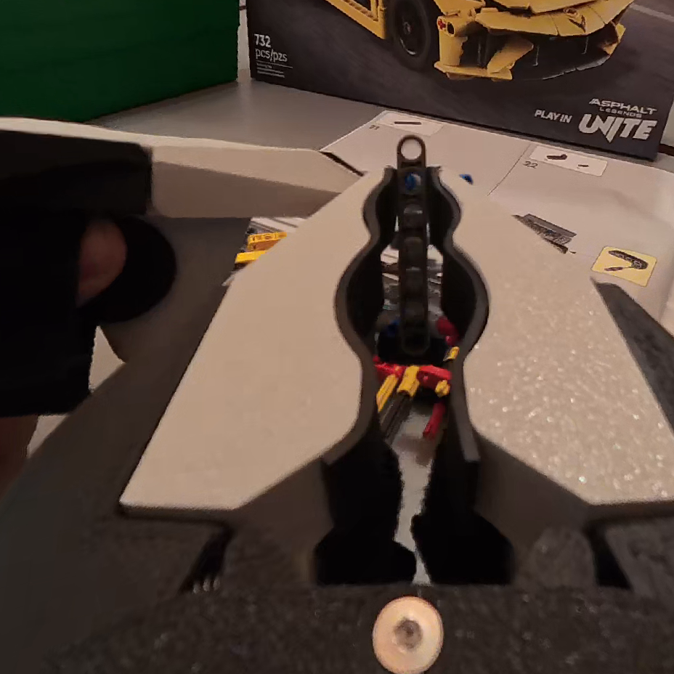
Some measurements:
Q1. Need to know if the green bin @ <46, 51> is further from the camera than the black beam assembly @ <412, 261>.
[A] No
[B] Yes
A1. [B] Yes

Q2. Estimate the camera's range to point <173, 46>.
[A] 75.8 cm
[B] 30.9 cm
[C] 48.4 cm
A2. [C] 48.4 cm

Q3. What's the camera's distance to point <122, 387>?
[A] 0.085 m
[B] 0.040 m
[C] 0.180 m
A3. [A] 0.085 m

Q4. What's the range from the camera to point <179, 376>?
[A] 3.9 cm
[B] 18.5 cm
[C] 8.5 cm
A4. [C] 8.5 cm

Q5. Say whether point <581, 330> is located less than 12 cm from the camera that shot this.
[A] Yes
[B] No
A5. [A] Yes

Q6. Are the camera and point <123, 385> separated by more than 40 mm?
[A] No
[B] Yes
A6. [B] Yes

